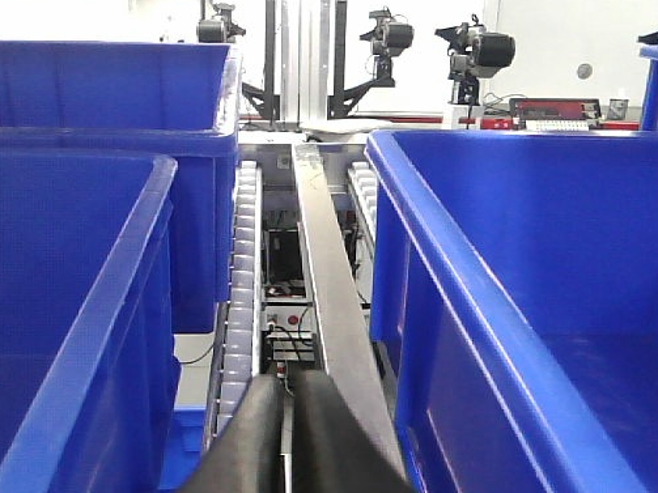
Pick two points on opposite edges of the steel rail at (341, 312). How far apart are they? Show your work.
True span ≈ 3.9 cm
Edges: (317, 319), (361, 308)
Span in the image = √((361 − 317)² + (319 − 308)²) = 45 px
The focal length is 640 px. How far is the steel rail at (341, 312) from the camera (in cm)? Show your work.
Distance = focal length × true span ÷ span in the image = 640 × 3.9 ÷ 45 = 55.5 cm
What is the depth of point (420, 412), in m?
0.383
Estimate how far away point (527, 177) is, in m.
0.469
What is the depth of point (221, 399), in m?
0.458
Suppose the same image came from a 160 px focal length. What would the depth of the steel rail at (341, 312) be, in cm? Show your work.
Distance = focal length × true span ÷ span in the image = 160 × 3.9 ÷ 45 = 13.9 cm
